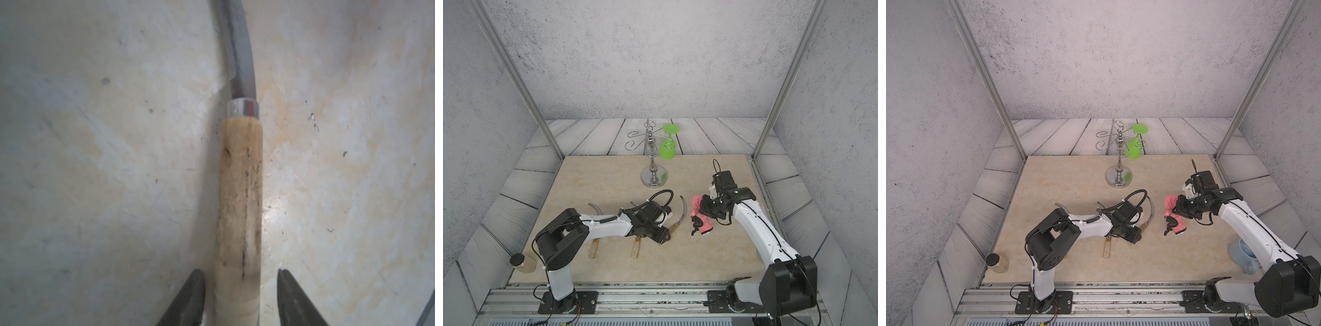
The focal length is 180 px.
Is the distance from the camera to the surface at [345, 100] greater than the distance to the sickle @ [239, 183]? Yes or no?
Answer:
Yes
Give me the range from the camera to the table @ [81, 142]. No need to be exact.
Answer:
About 8 cm
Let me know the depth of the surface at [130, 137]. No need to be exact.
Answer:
About 8 cm
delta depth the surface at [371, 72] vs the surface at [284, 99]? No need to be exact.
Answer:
About 2 cm
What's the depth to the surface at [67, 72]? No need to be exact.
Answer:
About 8 cm
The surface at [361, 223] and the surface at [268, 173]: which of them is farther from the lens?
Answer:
The surface at [361, 223]
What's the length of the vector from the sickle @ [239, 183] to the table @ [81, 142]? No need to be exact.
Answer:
About 7 cm
